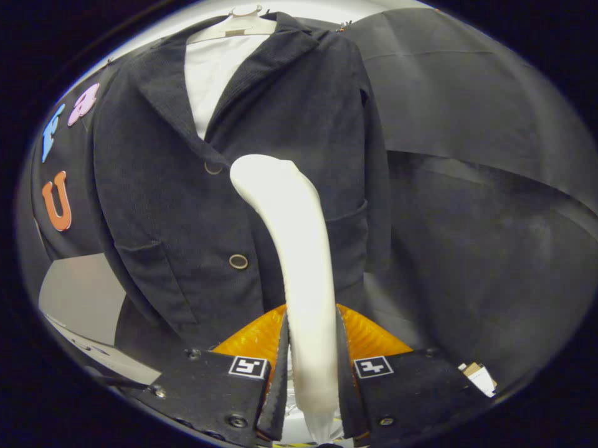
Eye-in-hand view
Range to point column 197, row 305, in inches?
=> 8.7 in or so.
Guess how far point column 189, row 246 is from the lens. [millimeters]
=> 199 mm, roughly.
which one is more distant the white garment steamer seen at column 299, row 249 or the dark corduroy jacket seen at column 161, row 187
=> The dark corduroy jacket, I'd say.
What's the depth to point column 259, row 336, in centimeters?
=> Close to 9.4 cm.
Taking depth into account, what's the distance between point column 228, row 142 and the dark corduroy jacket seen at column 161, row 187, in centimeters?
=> Close to 8.8 cm.
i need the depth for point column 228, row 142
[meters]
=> It's 0.180 m away.
